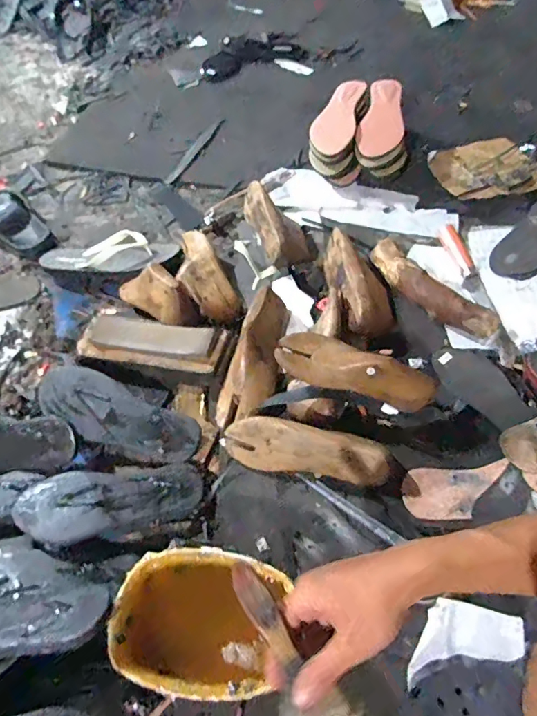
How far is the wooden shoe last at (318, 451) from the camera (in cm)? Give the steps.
Edge pixels: (221, 439), (394, 465)
True span ≈ 24.1 cm
Span in the image = √((394 - 221)² + (465 - 439)²) = 175 px
Focal length ≈ 470 px
Depth = focal length · true span / span in the image = 470 · 24.1 / 175 = 64.7 cm
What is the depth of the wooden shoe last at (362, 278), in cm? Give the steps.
Edge pixels: (333, 229), (385, 333)
True span ≈ 20.8 cm
Span in the image = √((385 - 333)² + (333 - 229)²) = 116 px
Depth = focal length · true span / span in the image = 470 · 20.8 / 116 = 84.3 cm
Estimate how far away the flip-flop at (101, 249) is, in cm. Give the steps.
Edge pixels: (40, 265), (176, 244)
True span ≈ 26.5 cm
Span in the image = √((176 - 40)² + (265 - 244)²) = 138 px
Depth = focal length · true span / span in the image = 470 · 26.5 / 138 = 90.3 cm
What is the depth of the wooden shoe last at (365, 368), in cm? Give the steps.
Edge pixels: (275, 349), (435, 396)
True span ≈ 24.3 cm
Span in the image = √((435 - 275)² + (396 - 349)²) = 167 px
Depth = focal length · true span / span in the image = 470 · 24.3 / 167 = 68.4 cm
